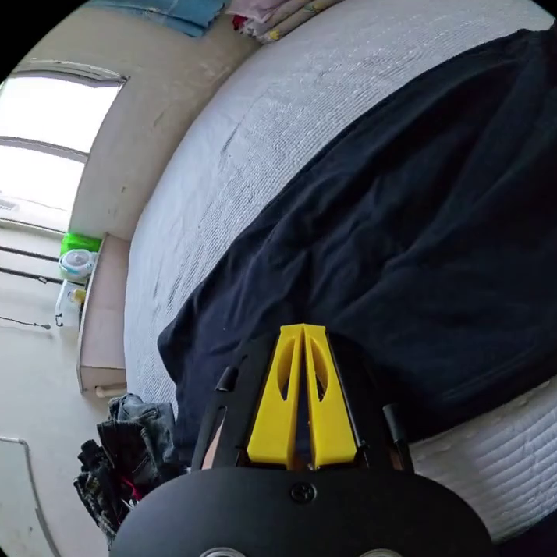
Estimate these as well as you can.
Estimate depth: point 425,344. 11.8 centimeters.
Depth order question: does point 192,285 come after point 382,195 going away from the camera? Yep.
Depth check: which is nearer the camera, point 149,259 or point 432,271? Point 432,271.
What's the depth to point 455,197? 12.3 centimeters.
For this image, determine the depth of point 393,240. 15.5 centimeters.
